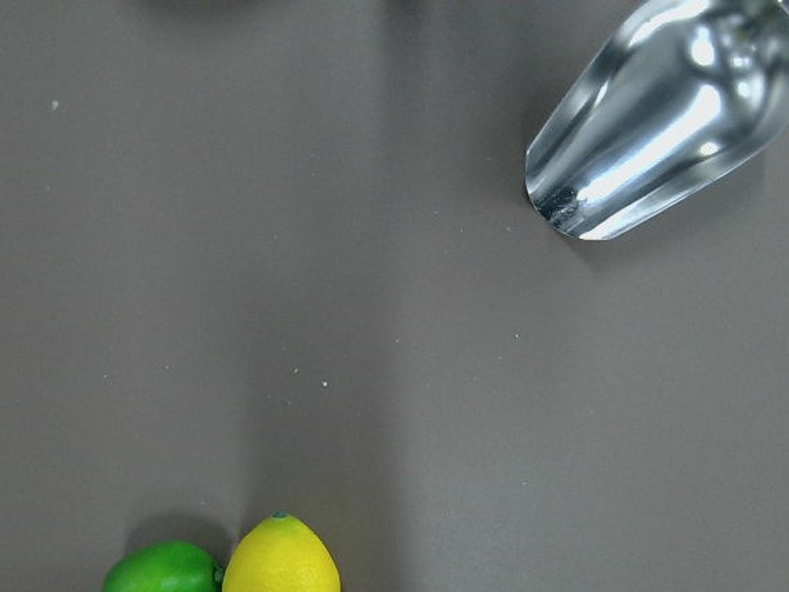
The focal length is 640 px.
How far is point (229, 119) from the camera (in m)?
0.396
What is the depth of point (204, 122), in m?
0.398
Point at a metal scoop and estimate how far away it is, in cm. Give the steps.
Location: (666, 112)
Edges: (607, 41), (734, 168)
Size in pixels = sqrt((734 - 607)**2 + (168 - 41)**2) = 180 px
Physical size ~ 9.5 cm
Distance = focal length * physical size / size in pixels = 640 * 9.5 / 180 = 33.8 cm
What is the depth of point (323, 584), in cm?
35.4
